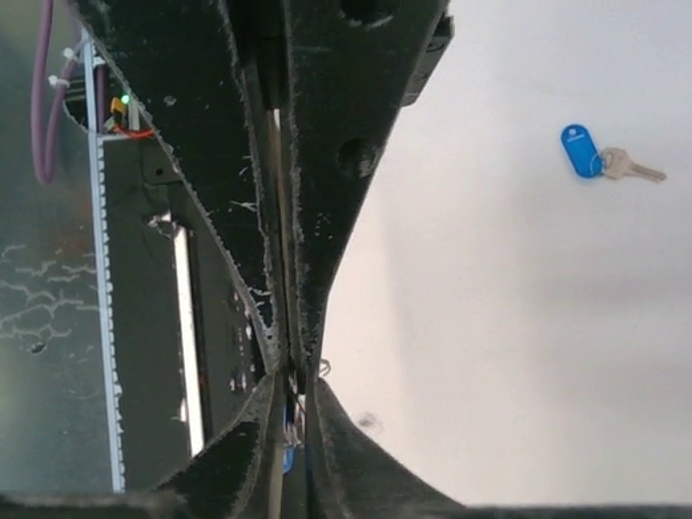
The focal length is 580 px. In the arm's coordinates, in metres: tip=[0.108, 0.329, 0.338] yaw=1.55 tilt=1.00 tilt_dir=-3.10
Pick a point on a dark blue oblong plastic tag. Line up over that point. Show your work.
Dark blue oblong plastic tag: pixel (578, 143)
Where the gripper would land: (333, 381)
Offset right in the picture ≈ 0.203 m
Offset up in the picture ≈ 0.193 m
Picture right, in the arm's axes = (cos(yaw), sin(yaw)) = (cos(1.55), sin(1.55)) = (0.021, 1.000)
Picture up, in the arm's axes = (-sin(yaw), cos(yaw)) = (-1.000, 0.021)
Move = offset right × picture right + offset up × picture up = 0.203 × (0.021, 1.000) + 0.193 × (-1.000, 0.021) = (-0.189, 0.207) m
New position = tip + move = (0.108, 0.329) + (-0.189, 0.207) = (-0.081, 0.536) m
Distance to move = √((-0.189)² + 0.207²) = 0.280 m
Lined up before the move (within 0.02 m)? 0.280 ≥ 0.02, so no
